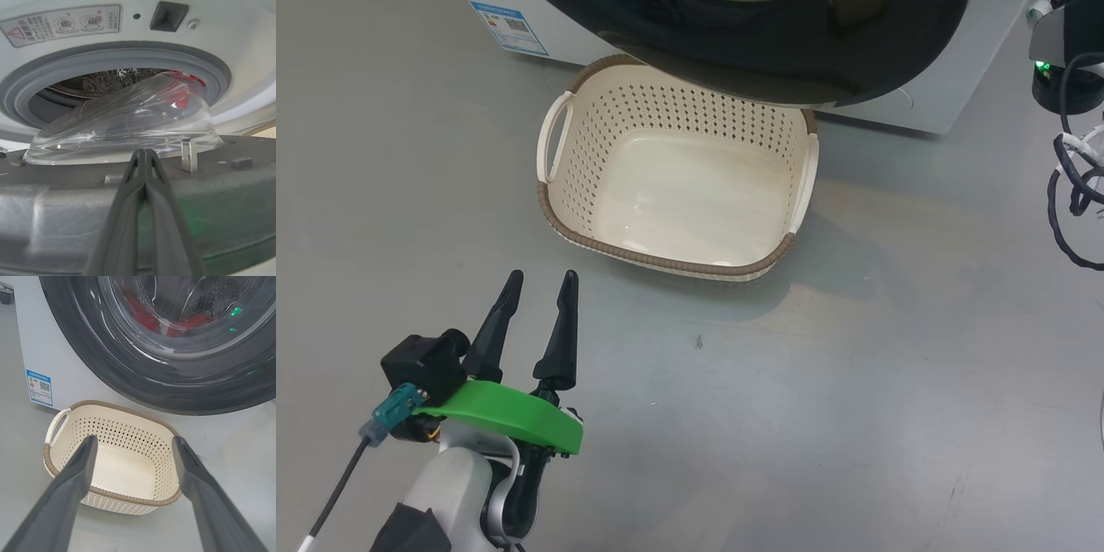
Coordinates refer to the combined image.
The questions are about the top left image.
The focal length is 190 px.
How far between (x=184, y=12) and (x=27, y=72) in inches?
6.20

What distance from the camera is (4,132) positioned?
1.121 feet

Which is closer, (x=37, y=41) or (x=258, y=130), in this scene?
(x=37, y=41)

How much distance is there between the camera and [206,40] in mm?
165

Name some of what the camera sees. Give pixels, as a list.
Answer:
- grey rubber ring (15,92)

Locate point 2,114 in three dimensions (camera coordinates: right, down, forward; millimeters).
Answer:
(-204, -36, 287)

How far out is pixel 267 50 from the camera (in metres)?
0.172

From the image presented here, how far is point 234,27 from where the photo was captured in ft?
0.479

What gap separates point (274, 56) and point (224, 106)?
15.3cm

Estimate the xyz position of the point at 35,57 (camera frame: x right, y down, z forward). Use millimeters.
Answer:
(-91, -72, 174)

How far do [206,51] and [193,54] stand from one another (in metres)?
0.012

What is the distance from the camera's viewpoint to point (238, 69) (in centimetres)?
21.1

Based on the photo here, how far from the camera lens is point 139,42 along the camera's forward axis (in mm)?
164

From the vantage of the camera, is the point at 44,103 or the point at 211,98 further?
the point at 44,103

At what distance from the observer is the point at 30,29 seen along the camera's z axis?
0.479ft

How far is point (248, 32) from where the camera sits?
0.495 feet

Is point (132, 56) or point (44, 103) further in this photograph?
point (44, 103)

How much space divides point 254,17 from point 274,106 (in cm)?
21.5
